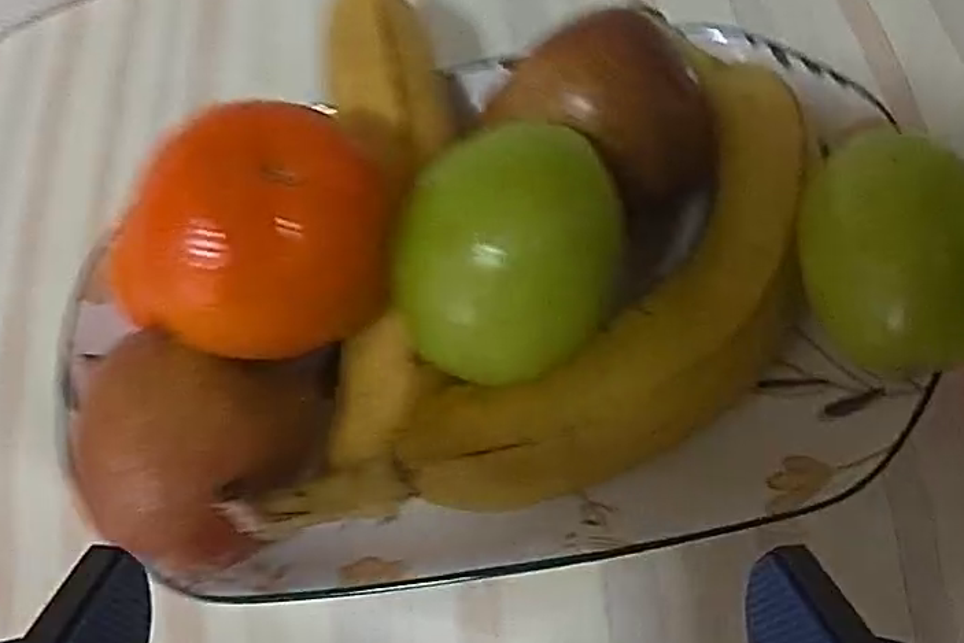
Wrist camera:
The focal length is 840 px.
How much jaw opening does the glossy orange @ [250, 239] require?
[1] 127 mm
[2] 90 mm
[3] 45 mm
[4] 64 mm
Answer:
4
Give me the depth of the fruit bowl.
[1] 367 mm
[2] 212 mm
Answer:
2
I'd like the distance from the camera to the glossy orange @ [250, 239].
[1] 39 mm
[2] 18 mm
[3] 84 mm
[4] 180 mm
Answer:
4
